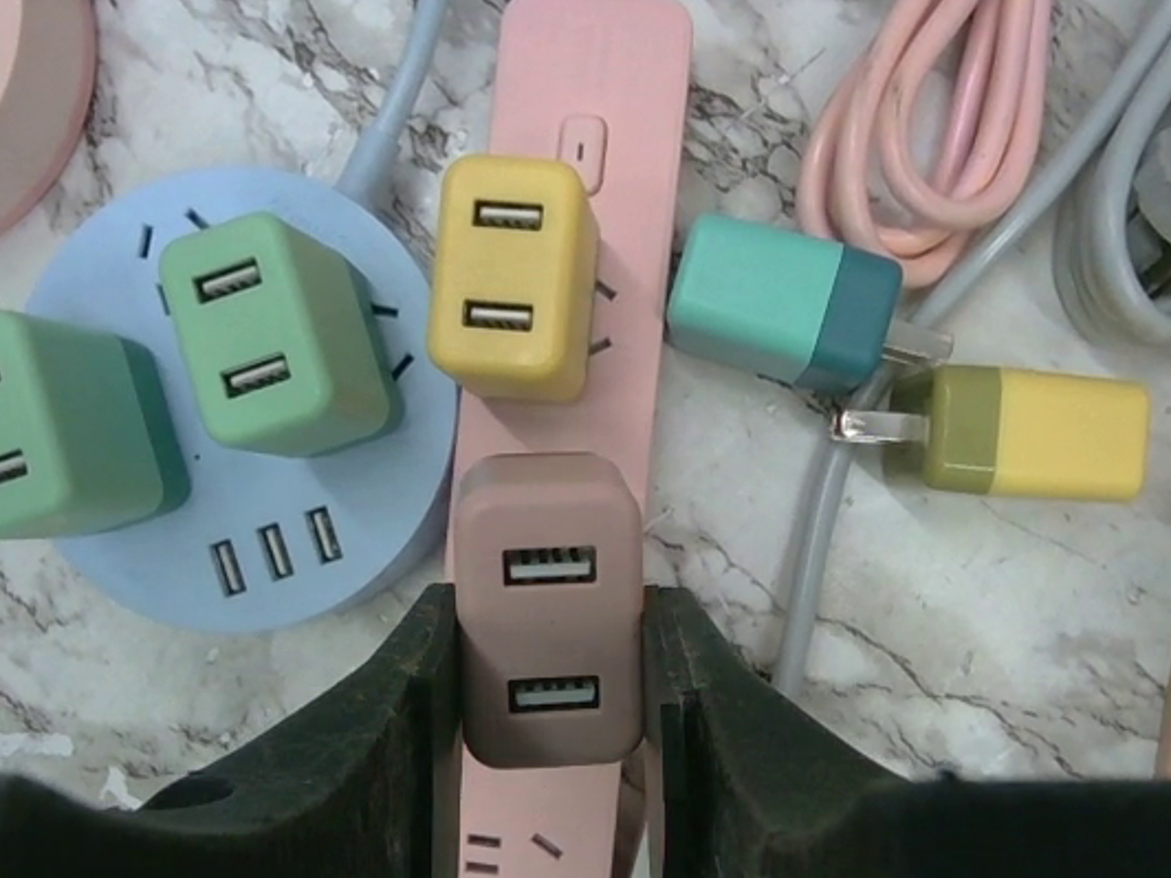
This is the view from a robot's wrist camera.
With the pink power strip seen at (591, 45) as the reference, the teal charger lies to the right in the picture.
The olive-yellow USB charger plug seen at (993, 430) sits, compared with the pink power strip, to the right in the photo.
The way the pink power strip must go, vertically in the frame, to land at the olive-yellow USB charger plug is down.
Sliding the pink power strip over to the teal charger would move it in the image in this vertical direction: down.
